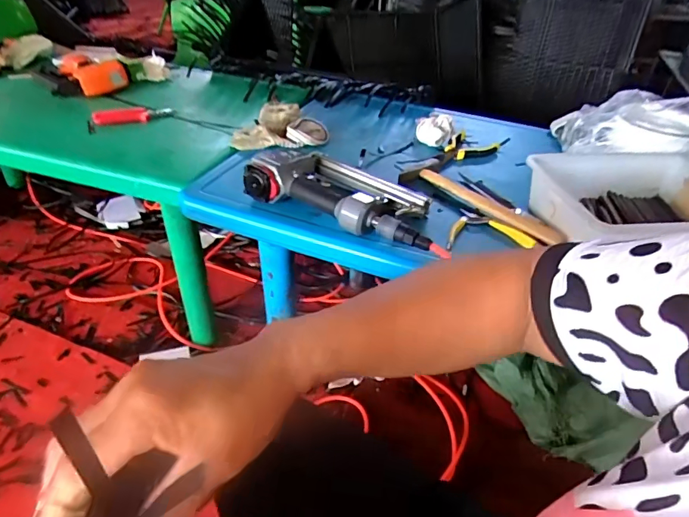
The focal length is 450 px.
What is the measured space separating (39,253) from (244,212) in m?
1.023

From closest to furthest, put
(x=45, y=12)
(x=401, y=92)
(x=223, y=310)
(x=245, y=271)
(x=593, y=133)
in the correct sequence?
(x=593, y=133), (x=401, y=92), (x=223, y=310), (x=245, y=271), (x=45, y=12)

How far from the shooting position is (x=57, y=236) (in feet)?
4.694

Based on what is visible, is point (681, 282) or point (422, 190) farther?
point (422, 190)

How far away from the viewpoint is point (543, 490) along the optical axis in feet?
2.726

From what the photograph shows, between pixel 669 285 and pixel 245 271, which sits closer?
pixel 669 285

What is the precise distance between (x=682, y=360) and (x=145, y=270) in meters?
1.322

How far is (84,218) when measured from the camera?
1.472m

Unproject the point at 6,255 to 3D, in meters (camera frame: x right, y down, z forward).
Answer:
(-0.984, -0.010, 1.318)

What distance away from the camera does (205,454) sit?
20.3 centimetres

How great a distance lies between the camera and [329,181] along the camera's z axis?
27.35 inches

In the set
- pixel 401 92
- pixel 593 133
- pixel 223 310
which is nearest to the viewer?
pixel 593 133

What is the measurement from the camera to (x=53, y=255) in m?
1.336

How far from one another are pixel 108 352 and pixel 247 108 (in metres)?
0.662

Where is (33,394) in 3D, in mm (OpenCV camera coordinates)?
(-663, 289, 964)

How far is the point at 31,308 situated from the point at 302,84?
0.885 metres

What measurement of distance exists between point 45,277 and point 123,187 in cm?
70.2

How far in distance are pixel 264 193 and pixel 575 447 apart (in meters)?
0.773

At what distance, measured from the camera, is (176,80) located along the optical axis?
1.160 metres

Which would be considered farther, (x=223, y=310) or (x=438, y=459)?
(x=223, y=310)

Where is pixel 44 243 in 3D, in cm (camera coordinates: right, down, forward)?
(-93.1, -4.5, 140.3)

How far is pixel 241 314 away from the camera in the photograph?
3.955 ft

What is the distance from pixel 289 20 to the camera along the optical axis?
1239 millimetres
